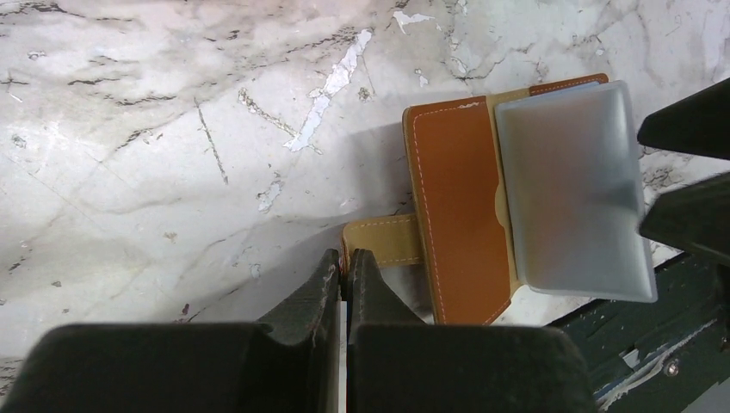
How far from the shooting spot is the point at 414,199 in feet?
0.461

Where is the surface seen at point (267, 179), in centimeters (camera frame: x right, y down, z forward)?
(-3.9, -1.2, 14.5)

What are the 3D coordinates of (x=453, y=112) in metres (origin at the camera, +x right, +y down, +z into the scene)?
(0.034, -0.039, 0.148)

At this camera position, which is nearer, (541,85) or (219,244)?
(219,244)

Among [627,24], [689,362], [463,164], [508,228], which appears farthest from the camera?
[689,362]

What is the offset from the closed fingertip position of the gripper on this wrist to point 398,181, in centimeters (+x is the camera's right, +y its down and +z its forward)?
(2.1, -3.2, 2.0)

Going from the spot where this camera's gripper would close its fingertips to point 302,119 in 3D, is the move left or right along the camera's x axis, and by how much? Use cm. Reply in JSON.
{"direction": "left", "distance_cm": 1.9}

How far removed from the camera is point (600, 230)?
154mm

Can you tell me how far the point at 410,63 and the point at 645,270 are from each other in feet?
0.429

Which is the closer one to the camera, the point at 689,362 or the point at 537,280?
the point at 537,280

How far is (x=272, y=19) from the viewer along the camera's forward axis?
0.140 metres

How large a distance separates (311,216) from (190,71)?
68mm

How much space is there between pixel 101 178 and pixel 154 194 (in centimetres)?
1.6

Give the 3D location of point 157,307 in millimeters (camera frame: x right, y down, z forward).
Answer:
(-76, 35, 133)

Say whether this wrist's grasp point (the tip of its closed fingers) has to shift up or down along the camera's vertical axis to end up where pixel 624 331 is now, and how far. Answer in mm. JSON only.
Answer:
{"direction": "down", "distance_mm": 65}

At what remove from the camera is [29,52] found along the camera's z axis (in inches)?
4.40

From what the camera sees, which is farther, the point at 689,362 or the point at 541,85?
the point at 689,362

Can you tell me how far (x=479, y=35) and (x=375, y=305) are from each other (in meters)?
0.151

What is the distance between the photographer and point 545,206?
16.5 cm

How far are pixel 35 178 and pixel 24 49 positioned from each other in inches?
1.52

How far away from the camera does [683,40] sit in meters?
0.250

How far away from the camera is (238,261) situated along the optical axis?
14.3cm

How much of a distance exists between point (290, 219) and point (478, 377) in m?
0.126

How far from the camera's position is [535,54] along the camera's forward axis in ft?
0.643

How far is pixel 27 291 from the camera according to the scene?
4.61 inches

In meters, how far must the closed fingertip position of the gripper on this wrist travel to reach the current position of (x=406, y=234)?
0.025

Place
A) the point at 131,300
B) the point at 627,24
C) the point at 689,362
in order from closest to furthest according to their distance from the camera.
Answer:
1. the point at 131,300
2. the point at 627,24
3. the point at 689,362
